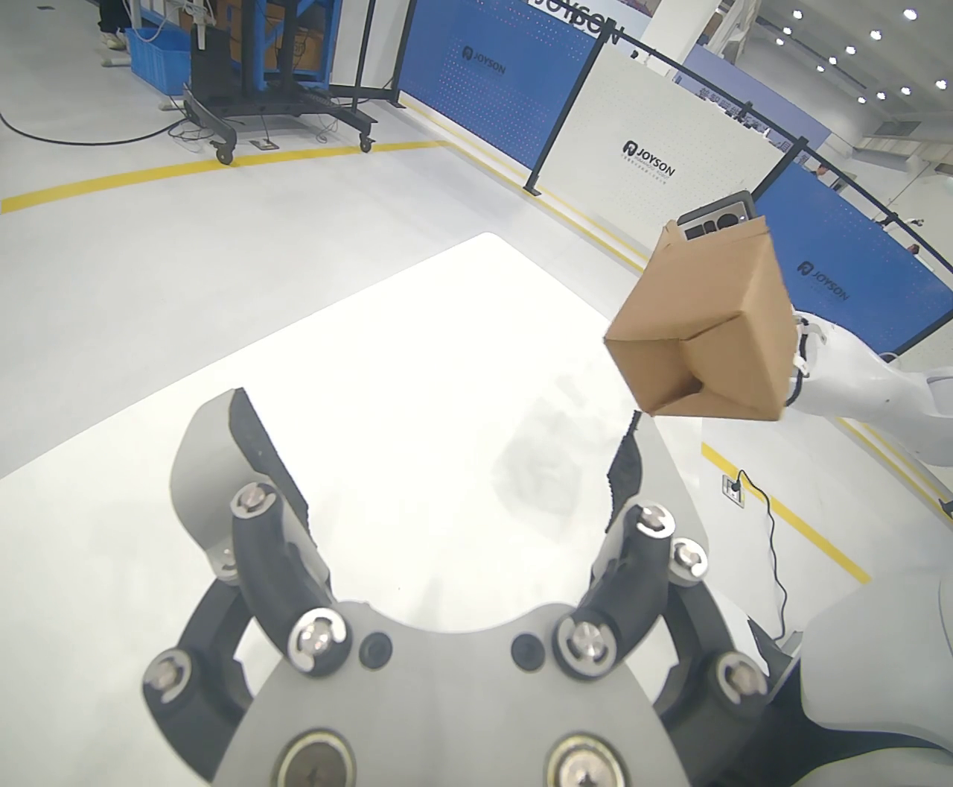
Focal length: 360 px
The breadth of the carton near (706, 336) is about 11 cm.
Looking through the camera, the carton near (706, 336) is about 19 cm away.
